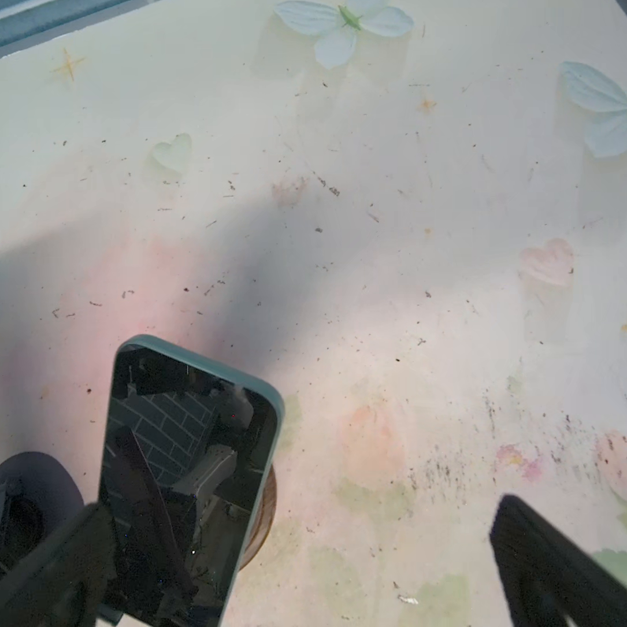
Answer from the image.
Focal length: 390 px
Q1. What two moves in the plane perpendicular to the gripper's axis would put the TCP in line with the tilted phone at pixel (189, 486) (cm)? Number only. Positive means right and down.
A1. [-4.2, 4.9]

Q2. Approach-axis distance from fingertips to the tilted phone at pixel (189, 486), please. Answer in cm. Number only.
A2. 4.9

